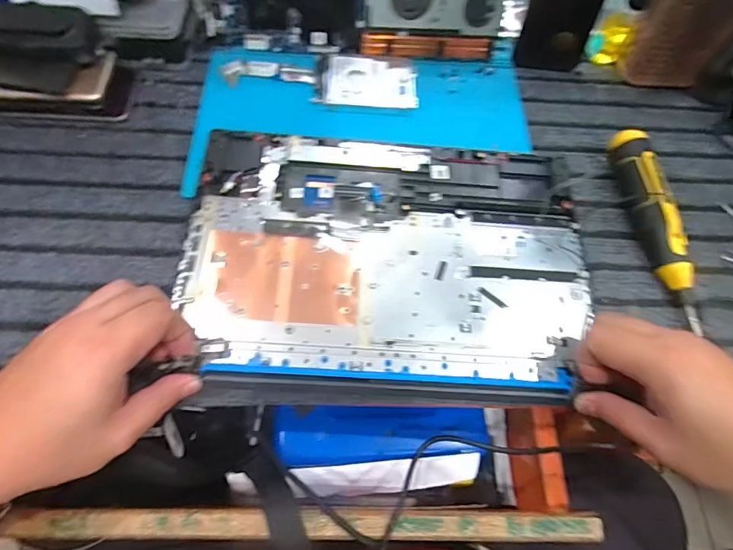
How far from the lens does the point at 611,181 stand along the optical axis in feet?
1.492

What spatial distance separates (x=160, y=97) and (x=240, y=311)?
27.3cm

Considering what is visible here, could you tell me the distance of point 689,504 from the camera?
102.5 centimetres

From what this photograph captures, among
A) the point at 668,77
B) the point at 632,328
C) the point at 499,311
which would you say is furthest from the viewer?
the point at 668,77

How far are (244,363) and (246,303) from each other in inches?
1.97

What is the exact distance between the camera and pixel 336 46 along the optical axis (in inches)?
19.91

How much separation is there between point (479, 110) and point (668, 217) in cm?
21.6

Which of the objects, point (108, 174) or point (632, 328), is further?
point (108, 174)

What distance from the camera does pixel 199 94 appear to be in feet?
1.570

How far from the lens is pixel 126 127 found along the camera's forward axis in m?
0.453

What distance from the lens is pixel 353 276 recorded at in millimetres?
377

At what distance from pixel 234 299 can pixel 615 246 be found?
0.355m

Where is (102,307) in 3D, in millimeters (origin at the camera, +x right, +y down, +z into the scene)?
(-170, 21, 283)

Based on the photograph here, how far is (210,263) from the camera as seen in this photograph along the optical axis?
14.70 inches

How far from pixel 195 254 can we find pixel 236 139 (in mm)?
124

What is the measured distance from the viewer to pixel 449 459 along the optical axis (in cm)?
37.8

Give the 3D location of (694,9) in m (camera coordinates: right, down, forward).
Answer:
(0.331, -0.268, 0.446)

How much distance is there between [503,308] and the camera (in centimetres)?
37.5

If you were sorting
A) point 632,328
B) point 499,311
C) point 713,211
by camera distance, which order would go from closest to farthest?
1. point 632,328
2. point 499,311
3. point 713,211

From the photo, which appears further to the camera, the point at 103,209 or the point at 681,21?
the point at 681,21

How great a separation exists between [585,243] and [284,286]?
0.930ft

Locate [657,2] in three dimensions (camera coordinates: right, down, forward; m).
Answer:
(0.309, -0.290, 0.470)

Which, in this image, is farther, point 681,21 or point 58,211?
point 681,21
